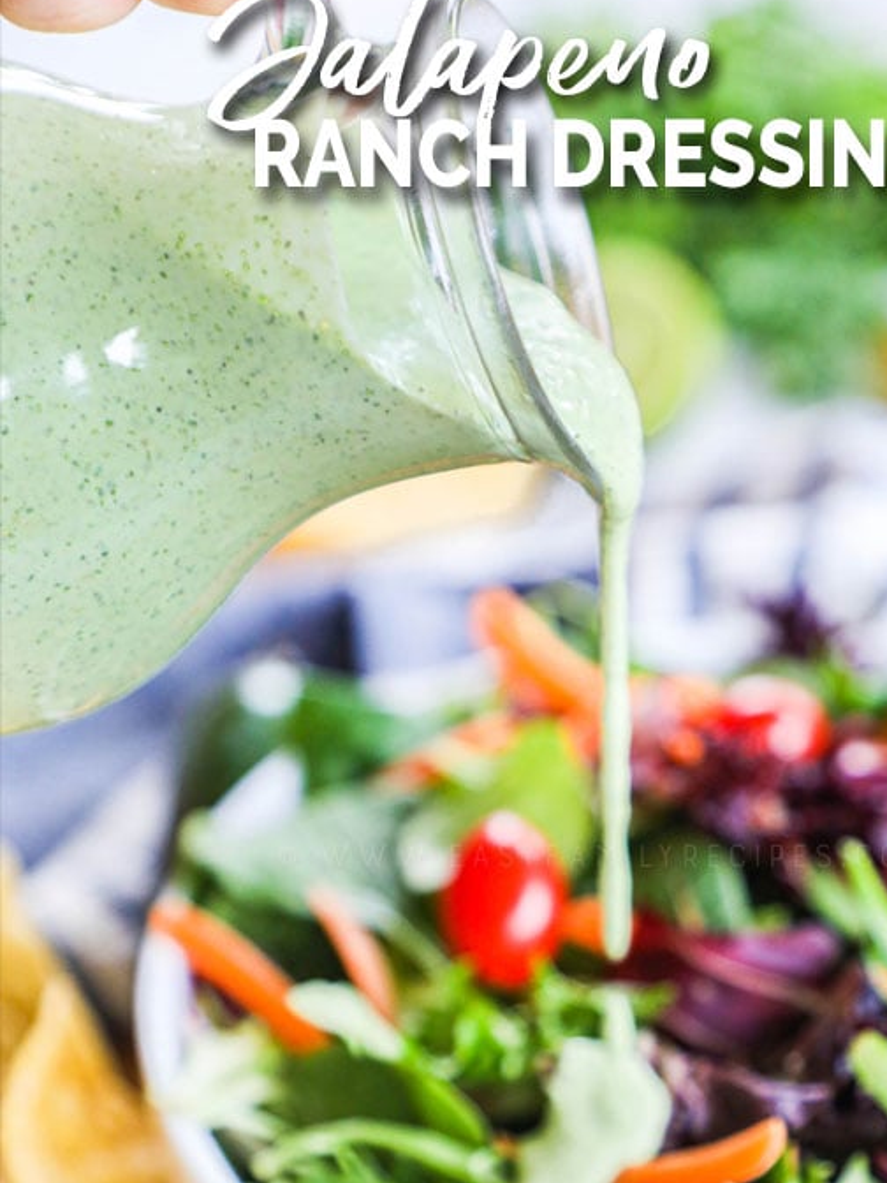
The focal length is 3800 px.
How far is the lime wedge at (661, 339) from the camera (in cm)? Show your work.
Edges: (612, 237), (675, 422)
Physical span ≈ 5.0 cm
Apparent span = √((675 - 612)² + (422 - 237)²) = 195 px
Depth = focal length × physical span / apparent span = 3800 × 5.0 / 195 = 97.4 cm
